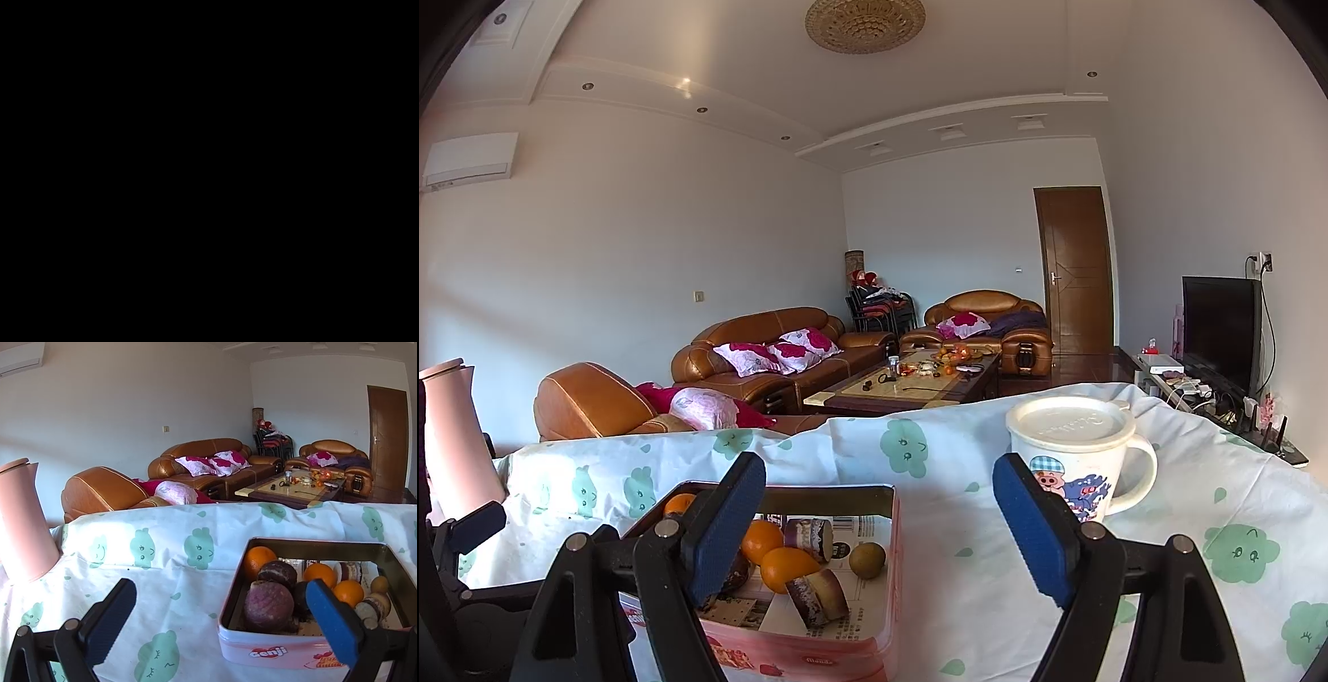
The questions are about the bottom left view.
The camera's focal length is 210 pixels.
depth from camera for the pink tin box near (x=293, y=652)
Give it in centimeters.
11.8 cm.
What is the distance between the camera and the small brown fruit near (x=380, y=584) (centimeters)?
16.2 cm.
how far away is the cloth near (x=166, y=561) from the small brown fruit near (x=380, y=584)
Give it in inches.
11.5 in.
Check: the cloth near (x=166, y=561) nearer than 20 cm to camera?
No.
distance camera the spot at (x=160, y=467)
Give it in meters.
2.499 m.
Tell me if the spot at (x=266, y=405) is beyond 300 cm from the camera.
Yes.
